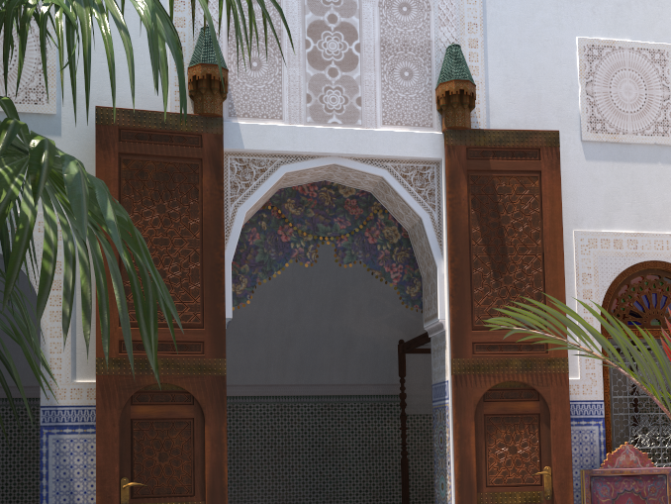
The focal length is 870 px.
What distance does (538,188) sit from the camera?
437cm

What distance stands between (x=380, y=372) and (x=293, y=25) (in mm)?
3301

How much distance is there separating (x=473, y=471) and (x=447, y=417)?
0.30 metres

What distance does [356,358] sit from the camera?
695 cm

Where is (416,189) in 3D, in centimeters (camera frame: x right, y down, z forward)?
(40, -30, 438)

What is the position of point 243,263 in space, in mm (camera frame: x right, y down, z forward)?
(-461, 63, 4410)

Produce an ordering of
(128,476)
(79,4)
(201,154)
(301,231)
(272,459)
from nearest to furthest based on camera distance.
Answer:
1. (79,4)
2. (128,476)
3. (201,154)
4. (301,231)
5. (272,459)

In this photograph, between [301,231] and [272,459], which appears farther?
[272,459]

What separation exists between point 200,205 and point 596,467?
2312mm

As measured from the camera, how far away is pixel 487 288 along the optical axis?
13.9 feet

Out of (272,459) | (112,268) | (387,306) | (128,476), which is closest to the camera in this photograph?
(112,268)

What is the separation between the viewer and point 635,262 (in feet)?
14.8

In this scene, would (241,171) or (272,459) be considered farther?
(272,459)

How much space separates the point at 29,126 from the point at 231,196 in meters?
0.96

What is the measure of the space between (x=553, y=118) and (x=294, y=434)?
331 centimetres

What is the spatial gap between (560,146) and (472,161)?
0.54 meters

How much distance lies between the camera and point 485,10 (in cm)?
466

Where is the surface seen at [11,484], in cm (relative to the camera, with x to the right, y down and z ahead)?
(-240, 171, 624)

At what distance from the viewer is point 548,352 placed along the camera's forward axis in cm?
418

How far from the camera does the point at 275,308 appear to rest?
6914 millimetres

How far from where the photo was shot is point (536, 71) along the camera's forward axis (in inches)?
183

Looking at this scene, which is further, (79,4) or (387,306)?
(387,306)

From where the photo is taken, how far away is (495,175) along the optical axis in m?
4.36
